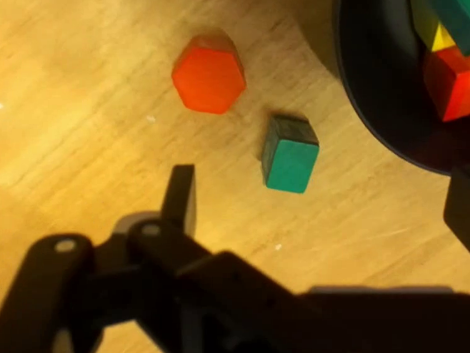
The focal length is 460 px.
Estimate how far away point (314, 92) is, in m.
0.272
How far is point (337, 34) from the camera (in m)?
0.185
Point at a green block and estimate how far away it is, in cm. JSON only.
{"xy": [292, 166], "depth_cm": 25.1}
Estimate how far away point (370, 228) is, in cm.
31.6
